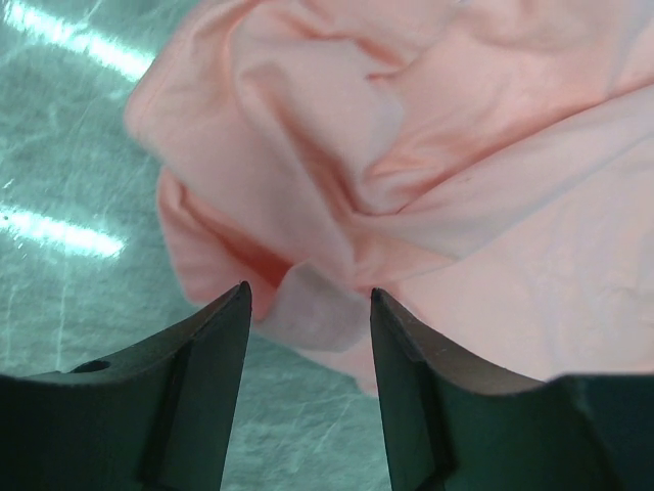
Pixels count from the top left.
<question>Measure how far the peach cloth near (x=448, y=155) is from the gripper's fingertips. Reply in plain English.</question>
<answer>Right now, the peach cloth near (x=448, y=155) is 15.2 centimetres from the gripper tips.</answer>
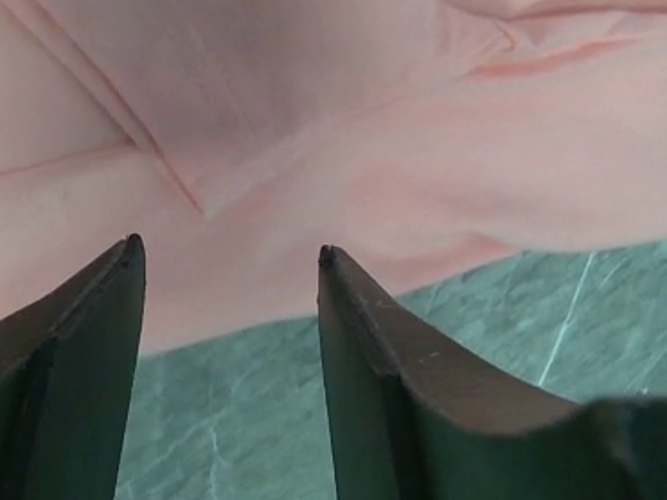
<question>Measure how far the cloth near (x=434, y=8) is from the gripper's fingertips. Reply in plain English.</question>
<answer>Right now, the cloth near (x=434, y=8) is 9.5 centimetres from the gripper tips.</answer>
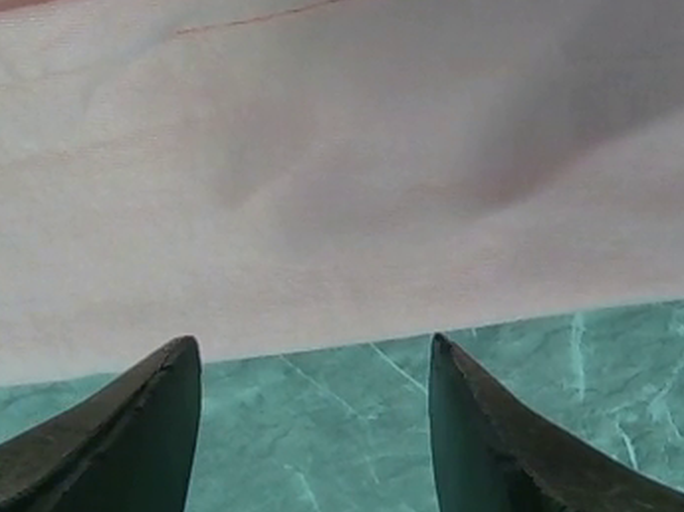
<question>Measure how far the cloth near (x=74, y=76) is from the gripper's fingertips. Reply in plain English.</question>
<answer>Right now, the cloth near (x=74, y=76) is 7.2 centimetres from the gripper tips.</answer>
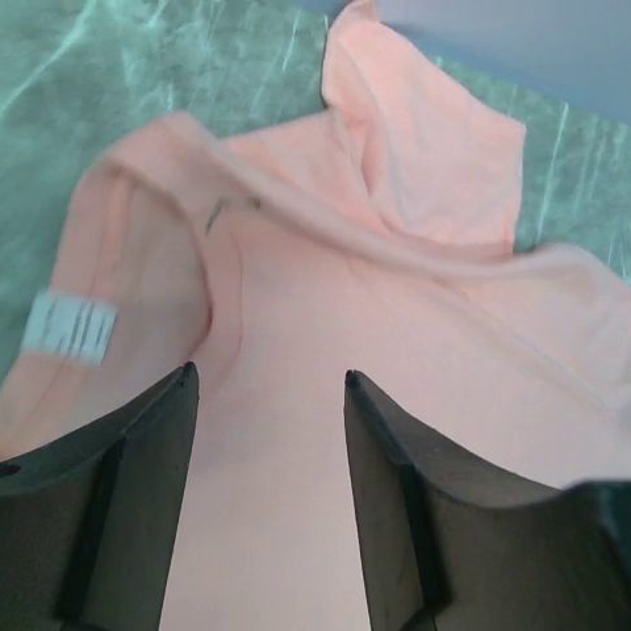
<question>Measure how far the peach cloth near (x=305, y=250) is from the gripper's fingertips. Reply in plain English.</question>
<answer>Right now, the peach cloth near (x=305, y=250) is 15.1 centimetres from the gripper tips.</answer>
